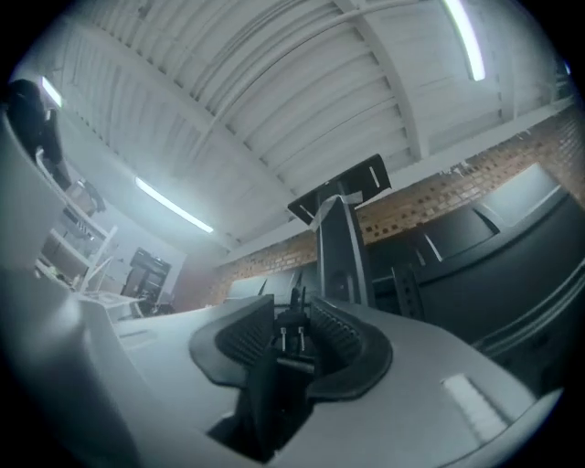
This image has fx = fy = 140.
what is distance between pixel (257,192) and pixel (347,154)
(a) 2.34 meters
(b) 1.10 meters
Answer: b
What's the as-the-crow-flies distance from pixel (284,193) to pixel (265,178)?
(a) 0.49 meters
(b) 0.29 meters
(c) 0.17 meters
Answer: b
Tell me how far into the scene pixel (364,218) sits, measured from the camera.
(a) 1.74 meters
(b) 2.77 meters
(c) 1.10 meters
Answer: c
How far does pixel (260,226) lie from the point of view of this shot?
(a) 7.09 meters
(b) 2.11 meters
(c) 4.73 meters
(d) 3.16 meters
Answer: b
